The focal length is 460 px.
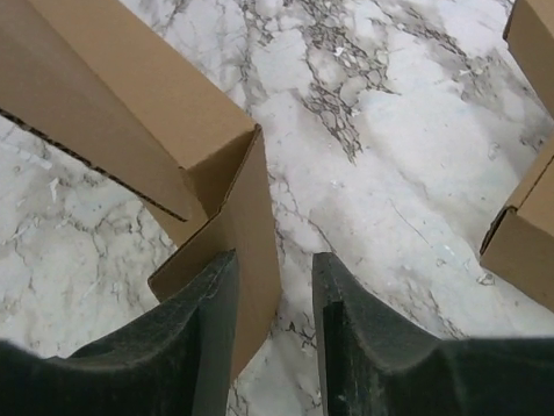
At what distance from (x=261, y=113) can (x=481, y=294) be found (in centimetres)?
17.9

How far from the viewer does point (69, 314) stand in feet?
0.923

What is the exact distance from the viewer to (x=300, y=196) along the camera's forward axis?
279 millimetres

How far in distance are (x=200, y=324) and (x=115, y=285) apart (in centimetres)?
21.0

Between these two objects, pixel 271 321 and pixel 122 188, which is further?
pixel 122 188

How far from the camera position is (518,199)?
18.6cm

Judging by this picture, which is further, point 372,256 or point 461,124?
point 461,124

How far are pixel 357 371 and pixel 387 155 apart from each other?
0.231m

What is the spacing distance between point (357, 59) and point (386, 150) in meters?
0.077

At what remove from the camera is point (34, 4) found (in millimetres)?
182

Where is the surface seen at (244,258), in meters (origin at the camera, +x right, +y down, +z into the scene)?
(-0.012, 0.019, 0.172)

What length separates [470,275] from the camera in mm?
237

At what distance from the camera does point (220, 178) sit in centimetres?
15.1

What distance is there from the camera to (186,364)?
3.12 inches

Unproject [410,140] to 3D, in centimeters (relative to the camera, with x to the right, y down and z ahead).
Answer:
(8.3, -4.2, 27.9)

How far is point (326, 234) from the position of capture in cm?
26.5

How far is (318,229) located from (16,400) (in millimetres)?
235

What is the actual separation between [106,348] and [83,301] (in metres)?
0.228

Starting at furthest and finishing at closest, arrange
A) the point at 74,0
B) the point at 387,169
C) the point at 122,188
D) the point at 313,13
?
the point at 313,13, the point at 122,188, the point at 387,169, the point at 74,0

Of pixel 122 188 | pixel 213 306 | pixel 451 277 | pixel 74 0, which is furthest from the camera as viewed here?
pixel 122 188

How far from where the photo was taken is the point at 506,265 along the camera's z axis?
21.8 centimetres

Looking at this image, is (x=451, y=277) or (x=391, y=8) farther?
(x=391, y=8)

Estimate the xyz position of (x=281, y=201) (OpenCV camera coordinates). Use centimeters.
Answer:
(0.3, -0.4, 28.1)
